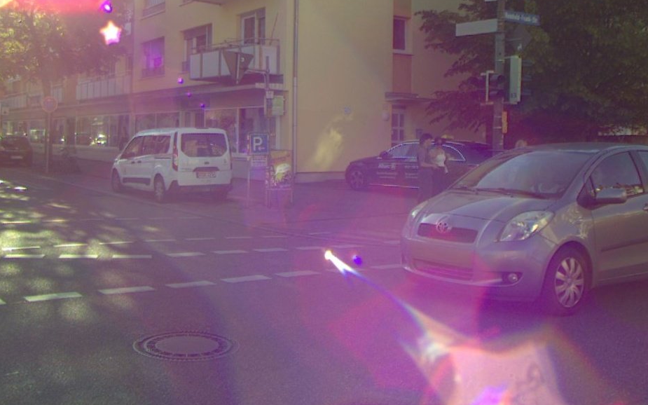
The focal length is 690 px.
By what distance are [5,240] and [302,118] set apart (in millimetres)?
14730

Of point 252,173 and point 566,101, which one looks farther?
point 252,173

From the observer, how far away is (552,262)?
6.61 metres

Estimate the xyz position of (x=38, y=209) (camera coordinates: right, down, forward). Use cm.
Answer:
(-529, 16, 1228)

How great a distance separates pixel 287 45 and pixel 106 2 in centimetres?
789

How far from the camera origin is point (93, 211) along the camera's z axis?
40.3 feet

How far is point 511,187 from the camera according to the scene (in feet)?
23.4

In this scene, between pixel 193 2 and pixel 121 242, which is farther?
pixel 193 2

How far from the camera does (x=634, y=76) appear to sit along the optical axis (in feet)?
63.6

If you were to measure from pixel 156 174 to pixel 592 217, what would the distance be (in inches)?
460

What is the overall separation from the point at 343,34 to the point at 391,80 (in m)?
2.67

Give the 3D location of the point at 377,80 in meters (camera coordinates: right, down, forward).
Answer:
(1.85, -4.13, 24.49)

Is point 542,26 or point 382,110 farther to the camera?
point 382,110

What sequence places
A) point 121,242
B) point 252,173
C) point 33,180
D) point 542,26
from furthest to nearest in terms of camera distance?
point 252,173
point 542,26
point 33,180
point 121,242

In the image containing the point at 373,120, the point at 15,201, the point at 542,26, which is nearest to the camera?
the point at 15,201

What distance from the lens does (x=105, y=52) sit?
103ft

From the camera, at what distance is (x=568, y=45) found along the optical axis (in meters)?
20.9

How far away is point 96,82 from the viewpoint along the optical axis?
35.4 metres

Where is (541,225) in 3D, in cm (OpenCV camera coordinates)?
(200, 19, 687)

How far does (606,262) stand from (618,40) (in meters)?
13.3

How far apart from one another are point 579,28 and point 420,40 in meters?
5.07

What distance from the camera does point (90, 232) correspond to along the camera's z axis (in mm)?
9714

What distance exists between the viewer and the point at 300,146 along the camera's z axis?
74.2ft
